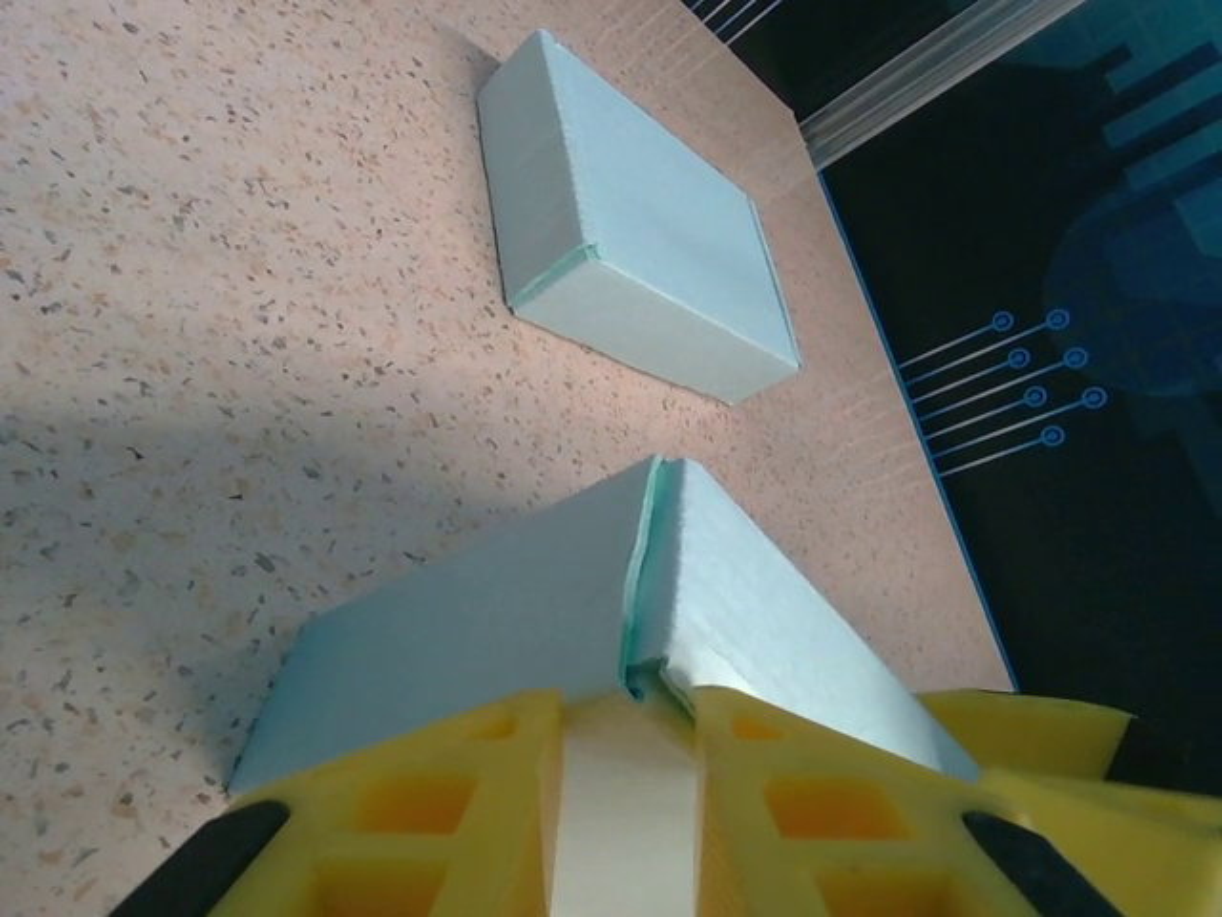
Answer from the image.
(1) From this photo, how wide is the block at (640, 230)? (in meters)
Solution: 0.171
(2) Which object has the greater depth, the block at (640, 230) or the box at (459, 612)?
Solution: block
